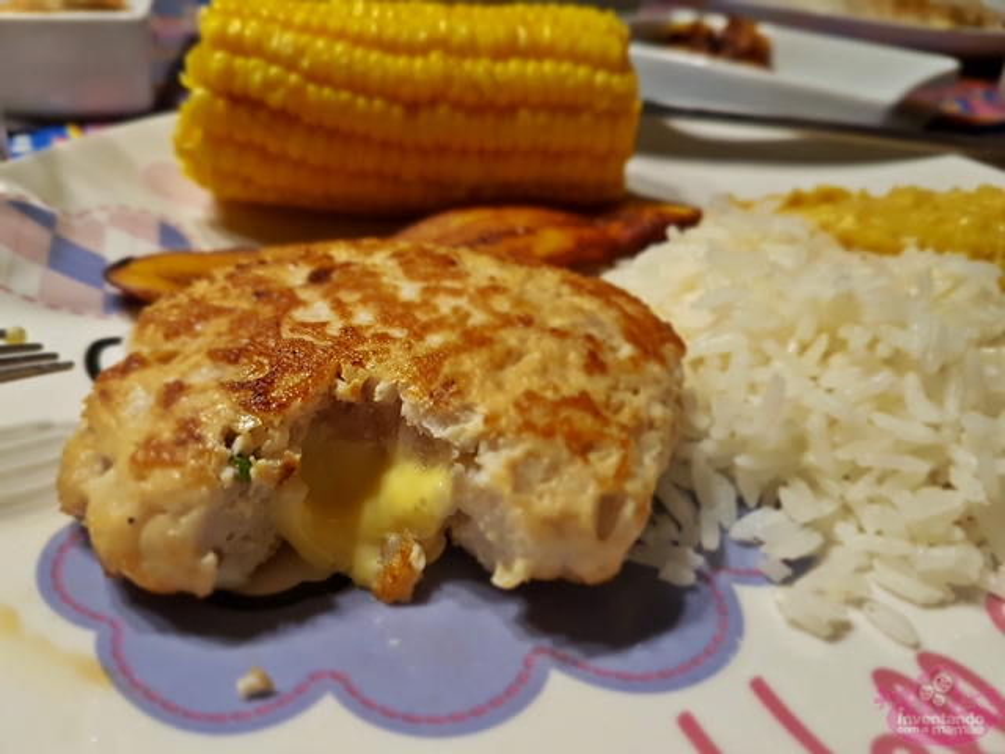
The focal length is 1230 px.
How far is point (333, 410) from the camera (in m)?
0.189
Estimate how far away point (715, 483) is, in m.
0.202
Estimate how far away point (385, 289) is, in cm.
20.2
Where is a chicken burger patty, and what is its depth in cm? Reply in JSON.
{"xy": [379, 420], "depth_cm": 18.9}
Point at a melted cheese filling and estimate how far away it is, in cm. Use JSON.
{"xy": [363, 506], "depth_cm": 18.6}
